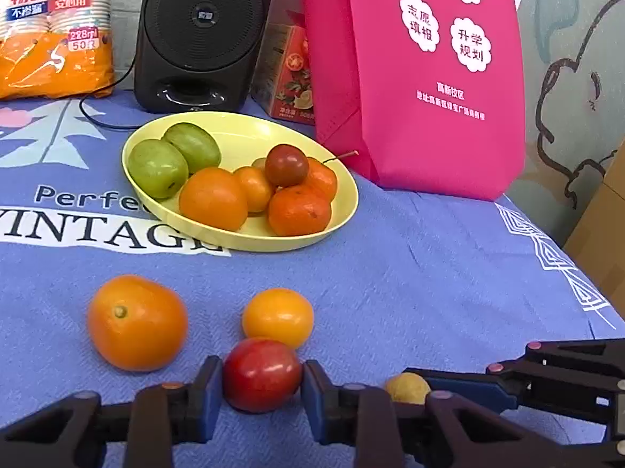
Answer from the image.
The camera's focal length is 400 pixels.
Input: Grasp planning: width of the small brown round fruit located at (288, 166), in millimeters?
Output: About 29 mm.
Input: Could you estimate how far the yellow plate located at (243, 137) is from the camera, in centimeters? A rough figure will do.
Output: Its depth is about 36 cm.
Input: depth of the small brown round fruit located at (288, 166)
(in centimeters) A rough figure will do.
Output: That's 26 cm.
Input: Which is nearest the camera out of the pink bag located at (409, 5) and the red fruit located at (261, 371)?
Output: The red fruit is nearer.
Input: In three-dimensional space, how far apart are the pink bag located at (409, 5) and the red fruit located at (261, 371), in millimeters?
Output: Around 405 mm.
